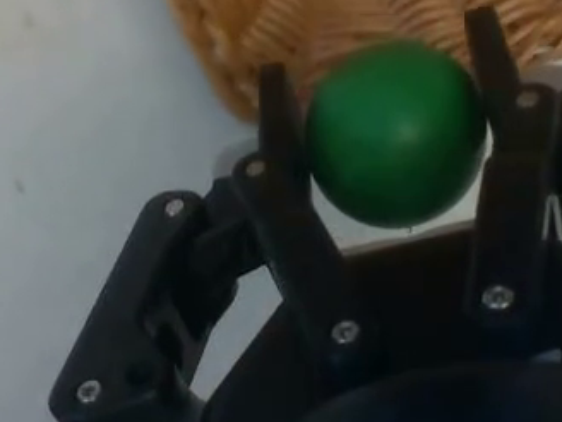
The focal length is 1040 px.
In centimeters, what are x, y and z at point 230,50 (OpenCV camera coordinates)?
(-1.5, -4.8, 30.9)

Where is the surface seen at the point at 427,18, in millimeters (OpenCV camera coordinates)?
(45, -60, 326)

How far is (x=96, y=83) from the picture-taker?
1.260 ft

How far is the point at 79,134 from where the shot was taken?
0.40 metres

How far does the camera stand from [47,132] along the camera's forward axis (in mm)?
395

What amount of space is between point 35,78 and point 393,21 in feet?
0.45

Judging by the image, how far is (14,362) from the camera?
0.46 meters

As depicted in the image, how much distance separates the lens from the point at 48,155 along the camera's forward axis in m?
0.40

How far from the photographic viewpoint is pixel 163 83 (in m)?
0.38

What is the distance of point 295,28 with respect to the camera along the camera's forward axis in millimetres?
332

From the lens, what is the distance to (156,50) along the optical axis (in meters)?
0.38

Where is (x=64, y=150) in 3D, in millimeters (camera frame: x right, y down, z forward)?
(-83, -23, 399)

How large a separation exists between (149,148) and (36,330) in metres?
0.10

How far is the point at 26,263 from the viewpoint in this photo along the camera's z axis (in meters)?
0.43
